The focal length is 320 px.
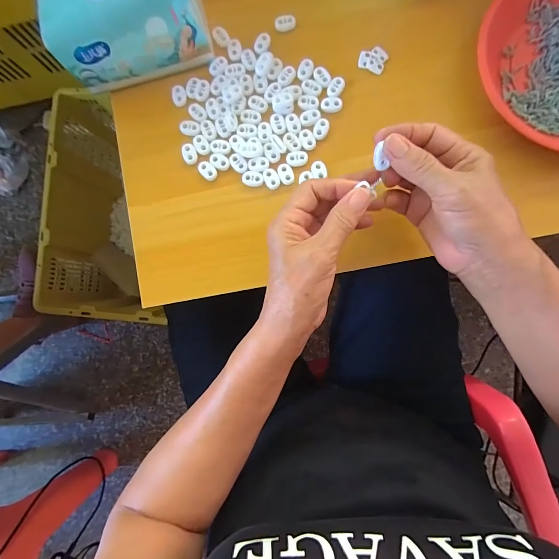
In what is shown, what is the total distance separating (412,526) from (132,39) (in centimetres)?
45.5

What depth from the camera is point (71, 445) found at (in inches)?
34.22

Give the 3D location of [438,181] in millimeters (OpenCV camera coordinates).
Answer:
(115, -71, 230)

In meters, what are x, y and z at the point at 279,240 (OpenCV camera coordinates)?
(0.000, -0.031, 0.250)

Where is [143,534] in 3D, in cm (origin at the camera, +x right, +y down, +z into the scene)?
(-10.4, 19.5, 24.2)

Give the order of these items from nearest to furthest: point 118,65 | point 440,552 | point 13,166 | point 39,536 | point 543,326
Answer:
1. point 440,552
2. point 543,326
3. point 118,65
4. point 39,536
5. point 13,166

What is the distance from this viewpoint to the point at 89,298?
78.3cm

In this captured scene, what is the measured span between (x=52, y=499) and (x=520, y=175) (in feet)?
3.258

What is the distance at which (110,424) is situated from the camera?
0.877 m

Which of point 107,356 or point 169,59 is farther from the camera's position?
point 107,356

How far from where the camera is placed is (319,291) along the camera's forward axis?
243 millimetres

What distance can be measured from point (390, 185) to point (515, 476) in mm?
354

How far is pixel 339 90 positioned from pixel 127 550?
1.463 feet

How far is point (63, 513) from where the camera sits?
679mm

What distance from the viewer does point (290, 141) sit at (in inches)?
13.16

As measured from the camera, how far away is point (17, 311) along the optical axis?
74.5 cm

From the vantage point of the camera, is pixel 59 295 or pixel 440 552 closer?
pixel 440 552

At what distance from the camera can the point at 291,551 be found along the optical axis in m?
0.182

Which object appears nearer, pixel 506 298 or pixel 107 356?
pixel 506 298

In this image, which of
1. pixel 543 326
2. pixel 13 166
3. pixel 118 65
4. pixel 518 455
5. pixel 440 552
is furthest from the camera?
pixel 13 166

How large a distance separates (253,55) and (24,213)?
898mm

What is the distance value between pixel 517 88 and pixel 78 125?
2.612ft

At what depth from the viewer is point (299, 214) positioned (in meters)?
0.253
